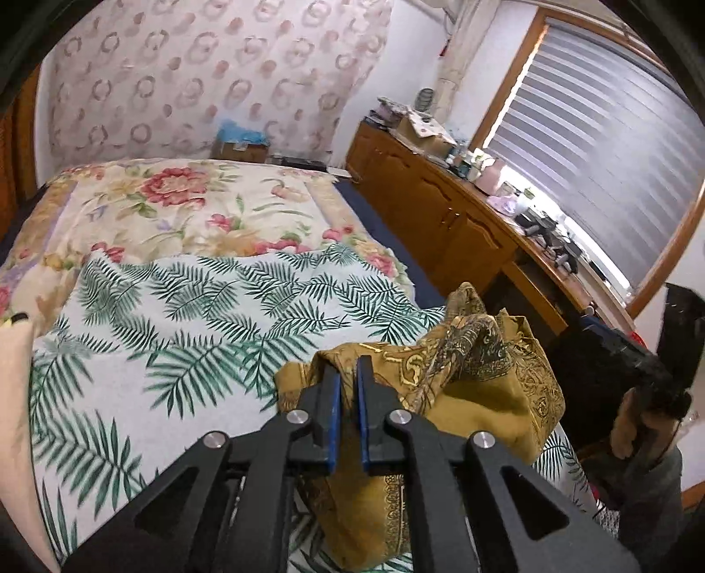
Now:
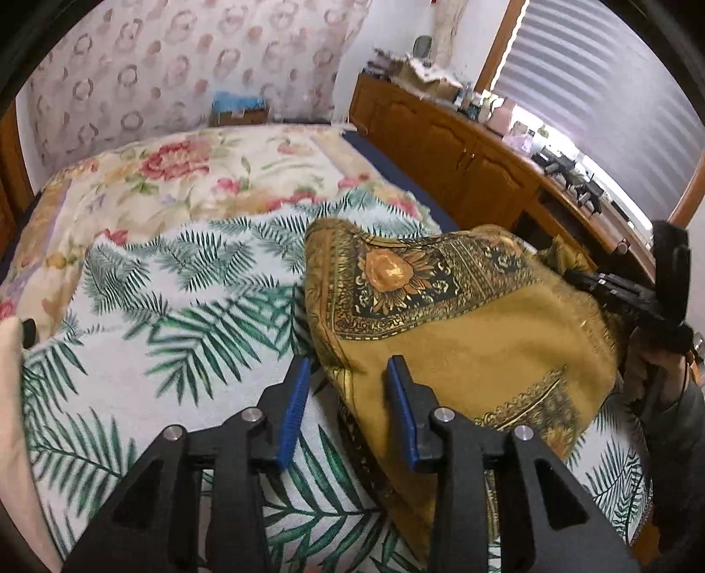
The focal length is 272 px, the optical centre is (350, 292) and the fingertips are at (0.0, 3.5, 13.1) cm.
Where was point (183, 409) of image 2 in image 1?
[171, 421]
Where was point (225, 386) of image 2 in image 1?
[204, 409]
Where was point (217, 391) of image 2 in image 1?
[198, 412]
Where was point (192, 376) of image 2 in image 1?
[180, 397]
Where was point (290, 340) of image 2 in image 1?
[256, 380]
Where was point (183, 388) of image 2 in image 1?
[172, 405]
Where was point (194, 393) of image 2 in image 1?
[181, 410]
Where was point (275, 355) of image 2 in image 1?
[243, 390]
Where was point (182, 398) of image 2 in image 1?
[171, 413]
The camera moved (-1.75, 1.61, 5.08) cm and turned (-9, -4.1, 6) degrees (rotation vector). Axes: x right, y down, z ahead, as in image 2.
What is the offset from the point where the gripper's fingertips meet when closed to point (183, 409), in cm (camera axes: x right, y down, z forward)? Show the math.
Same point in image 1: (171, 421)
Lens distortion: too large to triangulate
Depth by eye ≈ 11.1 cm
Right of the camera ≈ -8.6 cm
Down from the camera ≈ 6.0 cm
Offset = (right, down, depth) - fingertips = (-8.6, 6.0, 11.1) - (0.0, 3.5, 13.1) = (-8.6, 2.5, -2.0) cm
Would closing now pinch that exact spot? no
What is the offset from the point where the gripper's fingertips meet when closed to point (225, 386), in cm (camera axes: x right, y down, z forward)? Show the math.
Same point in image 1: (204, 409)
Lens distortion: too large to triangulate
Depth by eye ≈ 12.6 cm
Right of the camera ≈ -6.5 cm
Down from the camera ≈ 5.0 cm
Offset = (right, down, depth) - fingertips = (-6.5, 5.0, 12.6) - (0.0, 3.5, 13.1) = (-6.5, 1.5, -0.5) cm
Would closing now pinch that exact spot? no
